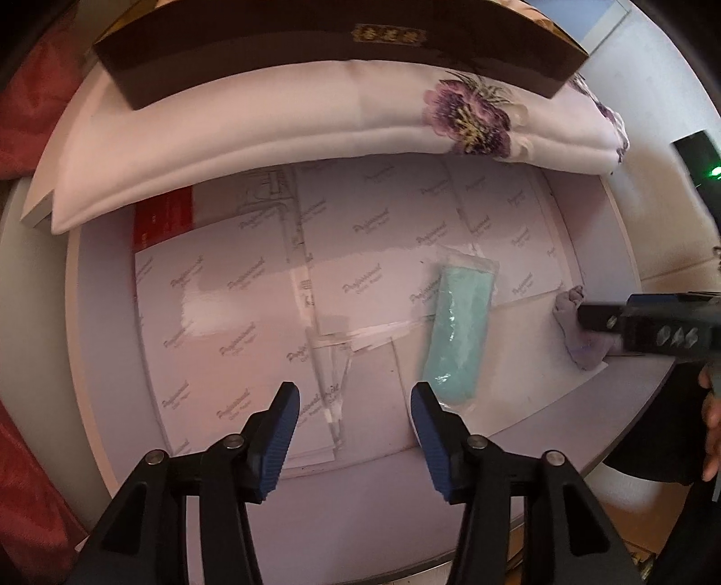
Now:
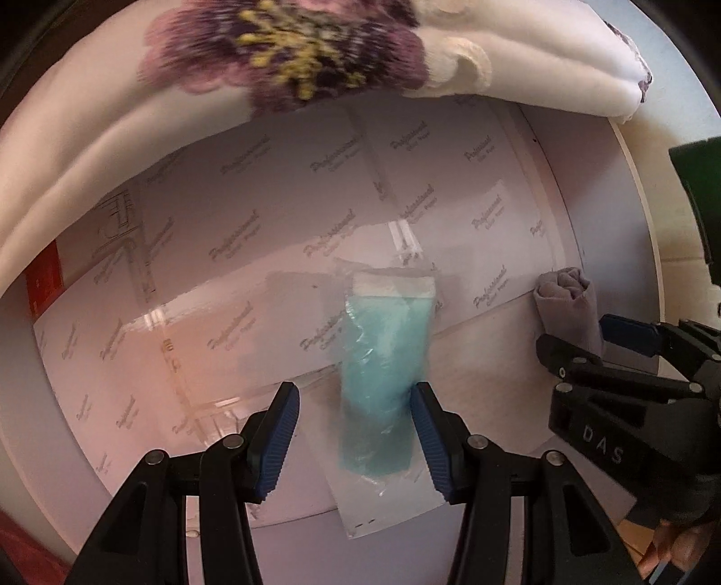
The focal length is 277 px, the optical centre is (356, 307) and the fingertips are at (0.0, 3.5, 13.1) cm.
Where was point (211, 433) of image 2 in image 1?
[323, 362]
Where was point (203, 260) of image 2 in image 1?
[348, 230]
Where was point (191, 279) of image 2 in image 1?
[337, 241]
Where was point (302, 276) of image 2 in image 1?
[414, 253]
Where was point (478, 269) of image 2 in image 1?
[515, 271]
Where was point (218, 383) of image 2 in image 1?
[346, 318]
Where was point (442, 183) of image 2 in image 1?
[494, 215]
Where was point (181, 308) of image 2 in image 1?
[325, 258]
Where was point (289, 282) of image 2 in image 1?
[406, 256]
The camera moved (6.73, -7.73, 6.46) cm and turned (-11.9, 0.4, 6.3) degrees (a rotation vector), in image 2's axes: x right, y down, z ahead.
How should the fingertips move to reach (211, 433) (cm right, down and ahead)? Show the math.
In image 1: (323, 362)
Lens distortion: too large to triangulate
Depth by eye ≈ 13.7 cm
Right of the camera ≈ -8.8 cm
Down from the camera ≈ 7.6 cm
Offset = (right, down, depth) - fingertips = (-8.8, 7.6, 13.7) - (0.0, 3.5, 13.1) = (-8.8, 4.1, 0.6) cm
If I closed now, would that point be between the fingertips? no
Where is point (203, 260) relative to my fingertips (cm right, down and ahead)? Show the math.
In image 1: (348, 230)
Lens distortion: too large to triangulate
Depth by eye ≈ 13.0 cm
Right of the camera ≈ -8.2 cm
Down from the camera ≈ -2.5 cm
Offset = (right, down, depth) - fingertips = (-8.2, -2.5, 13.0) - (0.0, 3.5, 13.1) = (-8.2, -6.0, -0.1) cm
If I closed now, would that point be between the fingertips? no
